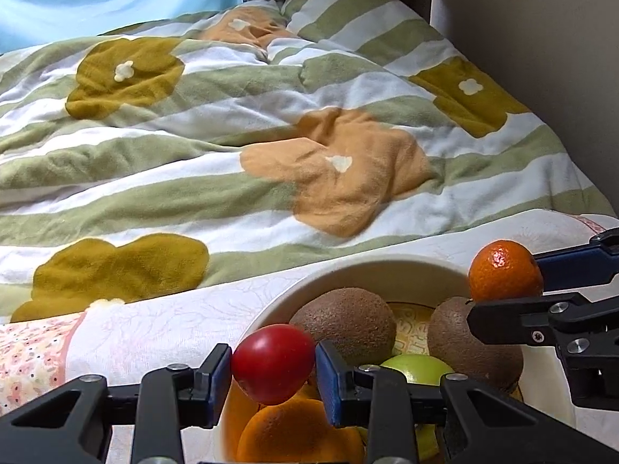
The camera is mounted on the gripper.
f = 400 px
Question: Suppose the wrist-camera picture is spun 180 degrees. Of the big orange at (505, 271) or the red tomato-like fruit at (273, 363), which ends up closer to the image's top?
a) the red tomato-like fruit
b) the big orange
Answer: a)

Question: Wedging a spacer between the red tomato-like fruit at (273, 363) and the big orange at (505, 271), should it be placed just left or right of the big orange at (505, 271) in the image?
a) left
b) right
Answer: a)

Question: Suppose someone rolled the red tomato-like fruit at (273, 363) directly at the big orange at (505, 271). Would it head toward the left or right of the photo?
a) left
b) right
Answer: b)

